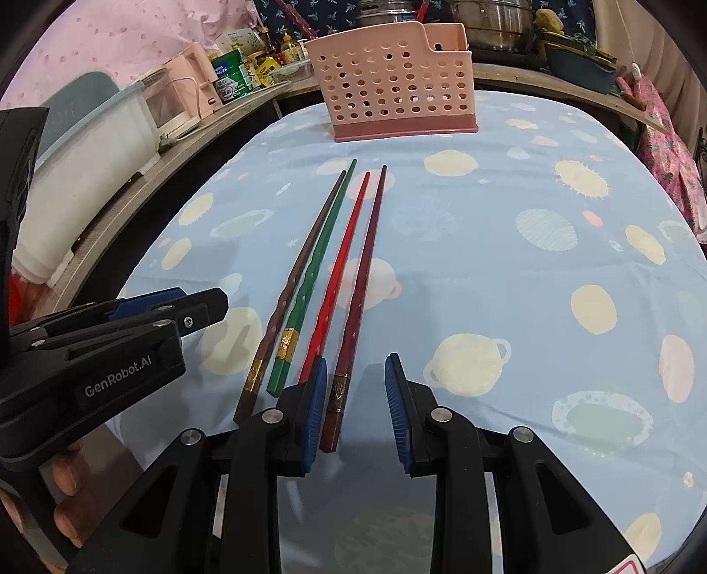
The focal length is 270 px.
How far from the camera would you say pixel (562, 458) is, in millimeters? The camera is 82 mm from pixel (562, 458).
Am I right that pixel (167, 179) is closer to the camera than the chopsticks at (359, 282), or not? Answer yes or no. No
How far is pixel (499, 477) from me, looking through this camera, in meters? The camera is 0.061 m from pixel (499, 477).
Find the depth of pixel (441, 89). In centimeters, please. Depth: 23.4 cm.
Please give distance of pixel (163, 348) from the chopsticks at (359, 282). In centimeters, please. 12.0 cm
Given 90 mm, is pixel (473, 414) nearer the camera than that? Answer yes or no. No
